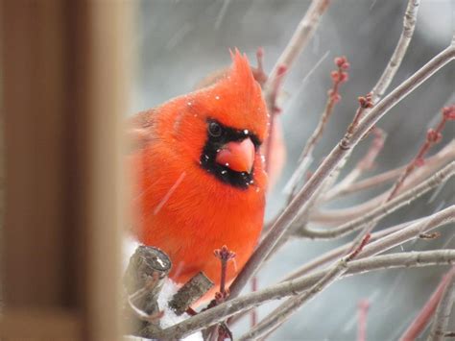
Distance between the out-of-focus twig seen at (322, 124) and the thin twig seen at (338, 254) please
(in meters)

0.062

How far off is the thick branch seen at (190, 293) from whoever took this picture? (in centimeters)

48.1

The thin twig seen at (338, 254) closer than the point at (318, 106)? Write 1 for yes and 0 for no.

1

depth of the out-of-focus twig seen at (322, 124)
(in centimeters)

52.0

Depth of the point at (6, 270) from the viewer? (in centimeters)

38.8

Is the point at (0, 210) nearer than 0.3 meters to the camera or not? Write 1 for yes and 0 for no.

0

